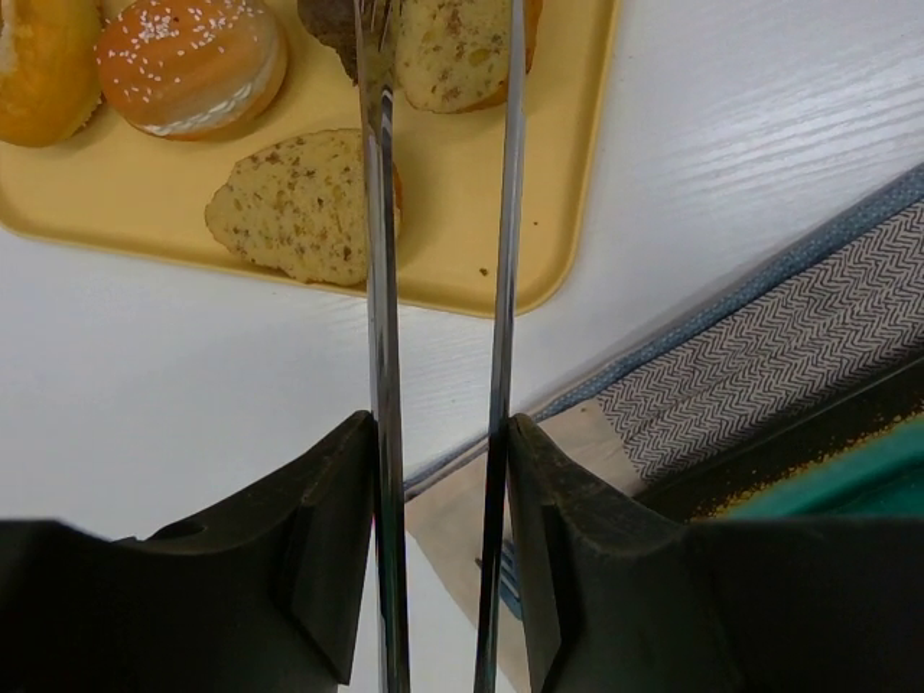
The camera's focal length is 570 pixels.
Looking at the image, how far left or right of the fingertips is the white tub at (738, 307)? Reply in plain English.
I don't see a white tub.
